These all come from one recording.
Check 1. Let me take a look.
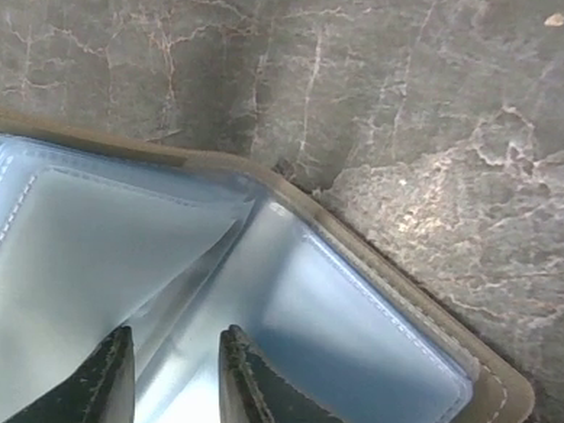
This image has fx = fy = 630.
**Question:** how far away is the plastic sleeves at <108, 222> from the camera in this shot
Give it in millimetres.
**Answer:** Roughly 122 millimetres from the viewpoint.

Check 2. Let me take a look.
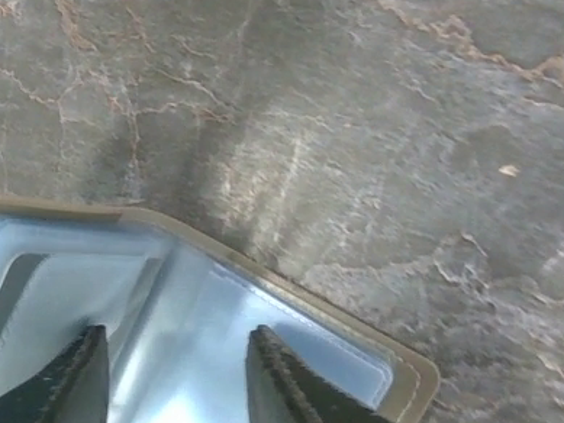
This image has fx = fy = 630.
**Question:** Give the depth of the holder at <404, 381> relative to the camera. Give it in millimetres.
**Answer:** Somewhere near 150 millimetres.

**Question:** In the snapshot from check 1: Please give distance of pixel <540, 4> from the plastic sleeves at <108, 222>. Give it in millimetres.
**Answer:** Around 90 millimetres, point to point.

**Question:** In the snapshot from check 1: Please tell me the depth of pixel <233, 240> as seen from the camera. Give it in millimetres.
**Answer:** It's about 147 millimetres away.

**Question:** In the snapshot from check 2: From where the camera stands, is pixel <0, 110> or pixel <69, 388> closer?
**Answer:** pixel <69, 388>

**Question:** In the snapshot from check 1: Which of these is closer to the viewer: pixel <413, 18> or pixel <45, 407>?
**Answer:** Pretty sure it's pixel <45, 407>.

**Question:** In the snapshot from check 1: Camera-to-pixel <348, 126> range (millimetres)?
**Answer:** Looks like 145 millimetres.

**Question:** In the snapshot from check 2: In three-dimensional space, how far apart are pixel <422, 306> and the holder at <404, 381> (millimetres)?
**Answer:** 18 millimetres

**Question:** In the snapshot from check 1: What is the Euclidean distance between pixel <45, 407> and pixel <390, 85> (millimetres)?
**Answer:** Somewhere around 95 millimetres.

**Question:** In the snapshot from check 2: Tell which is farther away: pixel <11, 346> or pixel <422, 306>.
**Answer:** Pixel <422, 306>, I'd say.

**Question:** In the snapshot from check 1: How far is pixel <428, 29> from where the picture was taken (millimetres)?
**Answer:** Roughly 136 millimetres.

